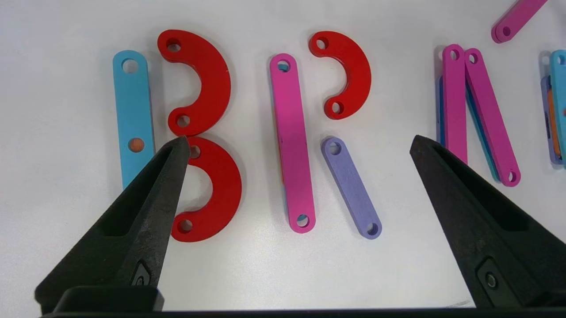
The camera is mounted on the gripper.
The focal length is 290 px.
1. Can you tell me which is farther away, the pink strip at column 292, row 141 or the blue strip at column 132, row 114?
The pink strip.
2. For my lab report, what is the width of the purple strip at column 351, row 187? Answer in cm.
2.0 cm.
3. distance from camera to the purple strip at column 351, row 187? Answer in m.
0.222 m.
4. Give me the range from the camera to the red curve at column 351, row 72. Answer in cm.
22.3 cm.
